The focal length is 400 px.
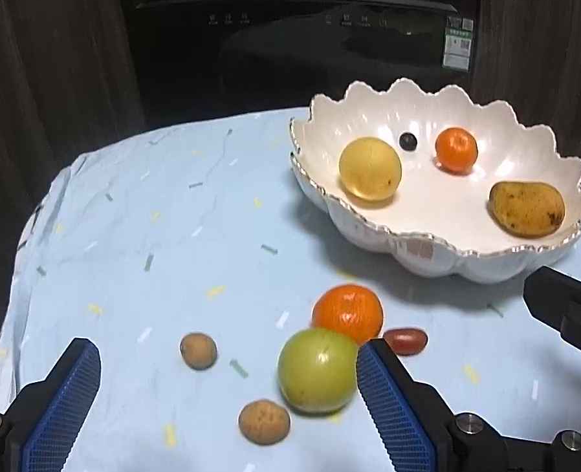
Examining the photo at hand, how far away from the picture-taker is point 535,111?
0.553m

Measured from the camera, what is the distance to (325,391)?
19.7 centimetres

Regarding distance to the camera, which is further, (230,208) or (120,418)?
(230,208)

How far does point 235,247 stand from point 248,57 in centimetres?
42.1

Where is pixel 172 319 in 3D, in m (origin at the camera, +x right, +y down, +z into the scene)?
(-0.082, 0.059, 0.267)

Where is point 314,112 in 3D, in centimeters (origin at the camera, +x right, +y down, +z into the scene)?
(2.6, -12.2, 38.2)

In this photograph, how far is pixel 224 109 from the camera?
2.262 feet

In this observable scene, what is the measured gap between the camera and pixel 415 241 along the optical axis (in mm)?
235

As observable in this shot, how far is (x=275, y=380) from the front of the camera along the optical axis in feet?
0.771

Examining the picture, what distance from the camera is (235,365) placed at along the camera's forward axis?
0.795 feet

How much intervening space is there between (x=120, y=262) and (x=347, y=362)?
8.02 inches

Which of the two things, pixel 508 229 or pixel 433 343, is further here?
pixel 508 229

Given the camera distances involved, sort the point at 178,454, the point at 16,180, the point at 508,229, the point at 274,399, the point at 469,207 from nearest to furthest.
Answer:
the point at 178,454, the point at 274,399, the point at 508,229, the point at 469,207, the point at 16,180

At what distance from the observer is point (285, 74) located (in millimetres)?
624

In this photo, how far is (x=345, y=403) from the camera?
20.9 centimetres

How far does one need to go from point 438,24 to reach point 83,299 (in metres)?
0.583

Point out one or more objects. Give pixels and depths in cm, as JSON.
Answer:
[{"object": "red date", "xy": [405, 341], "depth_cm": 24.5}, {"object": "green apple", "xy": [317, 372], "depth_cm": 19.8}, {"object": "cloth", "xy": [130, 252], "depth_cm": 31.4}]

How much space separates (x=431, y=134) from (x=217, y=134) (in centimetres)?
25.7
